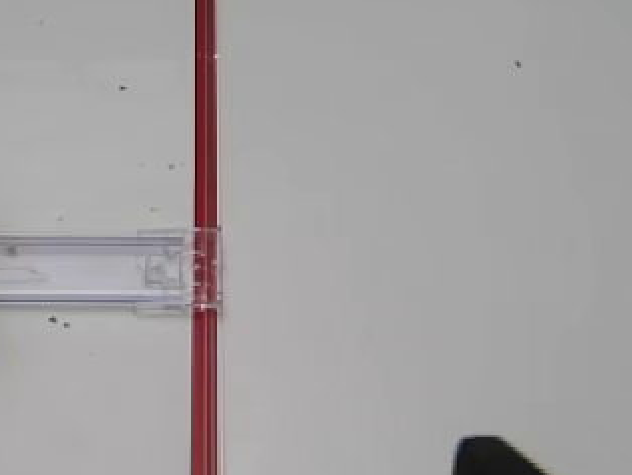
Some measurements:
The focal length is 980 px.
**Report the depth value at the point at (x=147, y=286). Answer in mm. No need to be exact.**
399 mm

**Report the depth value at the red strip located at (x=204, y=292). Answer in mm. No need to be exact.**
400 mm

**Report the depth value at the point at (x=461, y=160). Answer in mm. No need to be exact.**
458 mm

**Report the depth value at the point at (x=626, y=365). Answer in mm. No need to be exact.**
401 mm

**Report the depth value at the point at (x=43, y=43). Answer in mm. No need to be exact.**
479 mm

